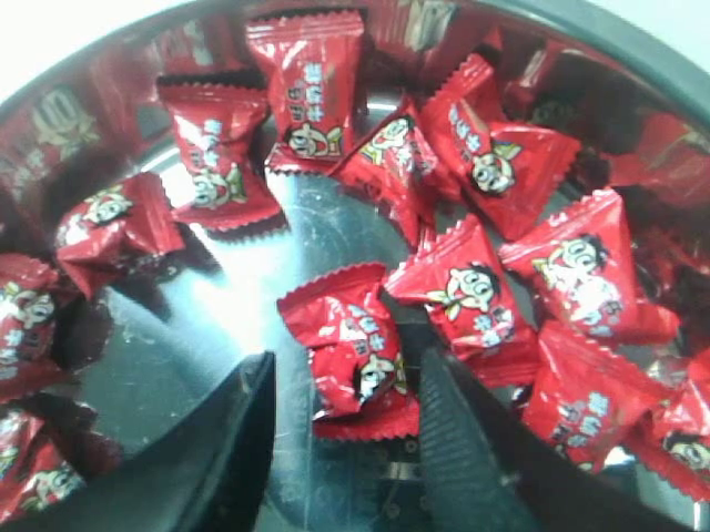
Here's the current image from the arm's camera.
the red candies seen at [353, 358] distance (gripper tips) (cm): 1.0
